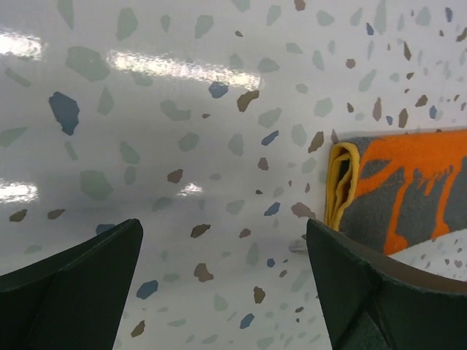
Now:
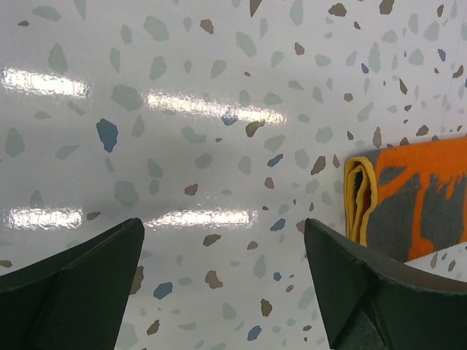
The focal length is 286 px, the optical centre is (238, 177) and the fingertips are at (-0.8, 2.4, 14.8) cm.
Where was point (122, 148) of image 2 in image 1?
[87, 129]
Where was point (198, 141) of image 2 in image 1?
[181, 118]
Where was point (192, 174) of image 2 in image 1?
[175, 158]
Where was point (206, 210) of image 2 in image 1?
[192, 198]
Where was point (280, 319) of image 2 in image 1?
[273, 304]
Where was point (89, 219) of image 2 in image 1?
[51, 219]
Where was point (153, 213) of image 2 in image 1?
[131, 206]
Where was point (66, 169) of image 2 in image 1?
[13, 158]
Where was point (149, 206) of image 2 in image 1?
[125, 198]
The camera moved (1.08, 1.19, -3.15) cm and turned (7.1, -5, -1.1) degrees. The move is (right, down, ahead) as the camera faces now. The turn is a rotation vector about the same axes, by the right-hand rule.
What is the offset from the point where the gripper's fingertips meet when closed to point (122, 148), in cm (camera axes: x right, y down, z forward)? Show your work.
Same point in image 1: (87, 129)
Lens distortion: small
Corrected for the turn = (87, 129) rotated by (-7.1, 5, 1.1) degrees = (120, 164)
Disparity in y = 164 − 148 = 16 px
Pixels from centre = 164 − 177 = -13 px
Depth = (focal length × move down − pixels from centre × move ahead) / disparity = (286 × 1.19 − (-13) × (-3.15)) / 16 = (340.34 − 40.95) / 16 = 299.39 / 16 = 18.7 cm
Right of the camera = (x − centre x) × depth / focal length = (122 − 238) × 18.7 / 286 = -7.6 cm
Down from the camera = (y − centre y) × depth / focal length = (148 − 177) × 18.7 / 286 = -1.9 cm
From the fingertips = (right, down, depth) − fingertips = (-7.6, -1.9, 18.7) − (-0.8, 2.4, 14.8) = (-6.8, -4.3, 3.9) cm
Between the fingers? no
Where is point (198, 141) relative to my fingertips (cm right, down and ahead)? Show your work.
Same point in image 1: (181, 118)
Lens distortion: small
Corrected for the turn = (181, 118) rotated by (-7.1, 5, 1.1) degrees = (208, 154)
Disparity in y = 154 − 141 = 13 px
Pixels from centre = 154 − 177 = -23 px
Depth = (focal length × move down − pixels from centre × move ahead) / disparity = (286 × 1.19 − (-23) × (-3.15)) / 13 = (340.34 − 72.45) / 13 = 267.89 / 13 = 20.6 cm
Right of the camera = (x − centre x) × depth / focal length = (198 − 238) × 20.6 / 286 = -2.9 cm
Down from the camera = (y − centre y) × depth / focal length = (141 − 177) × 20.6 / 286 = -2.6 cm
From the fingertips = (right, down, depth) − fingertips = (-2.9, -2.6, 20.6) − (-0.8, 2.4, 14.8) = (-2.1, -5.0, 5.8) cm
Between the fingers? no
